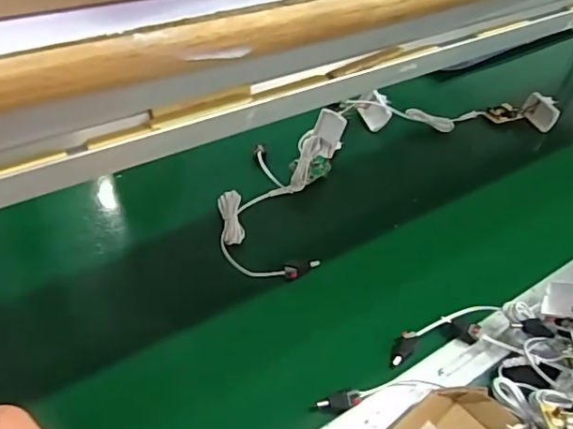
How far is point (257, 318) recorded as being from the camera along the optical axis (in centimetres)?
54.5

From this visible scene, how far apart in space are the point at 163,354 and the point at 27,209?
362 mm

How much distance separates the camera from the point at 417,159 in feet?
2.754

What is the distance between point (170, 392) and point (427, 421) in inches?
8.78

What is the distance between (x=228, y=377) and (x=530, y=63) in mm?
1322

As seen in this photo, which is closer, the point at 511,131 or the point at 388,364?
the point at 388,364

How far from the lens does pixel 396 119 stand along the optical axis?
813 mm

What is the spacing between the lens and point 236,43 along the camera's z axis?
143mm

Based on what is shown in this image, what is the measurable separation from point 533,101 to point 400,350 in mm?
575

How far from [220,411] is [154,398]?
0.194 feet

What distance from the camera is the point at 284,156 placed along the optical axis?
28.42 inches

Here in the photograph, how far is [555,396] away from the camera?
50.1cm

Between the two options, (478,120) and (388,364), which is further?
(478,120)

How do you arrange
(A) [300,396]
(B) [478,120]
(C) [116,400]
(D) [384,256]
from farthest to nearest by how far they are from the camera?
1. (B) [478,120]
2. (D) [384,256]
3. (A) [300,396]
4. (C) [116,400]

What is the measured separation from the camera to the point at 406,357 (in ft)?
1.766

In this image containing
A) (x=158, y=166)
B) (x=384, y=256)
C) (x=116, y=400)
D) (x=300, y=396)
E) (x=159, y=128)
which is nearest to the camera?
(x=159, y=128)

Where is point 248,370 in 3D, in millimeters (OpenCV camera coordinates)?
(-36, 144, 501)

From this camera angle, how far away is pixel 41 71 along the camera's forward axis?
0.116 meters

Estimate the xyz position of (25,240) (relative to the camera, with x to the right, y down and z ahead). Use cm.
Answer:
(-35.6, 3.5, 70.8)

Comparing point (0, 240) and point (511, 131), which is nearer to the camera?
point (0, 240)

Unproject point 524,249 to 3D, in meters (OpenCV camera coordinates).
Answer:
(0.308, 0.045, 0.742)

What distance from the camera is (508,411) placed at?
506 millimetres
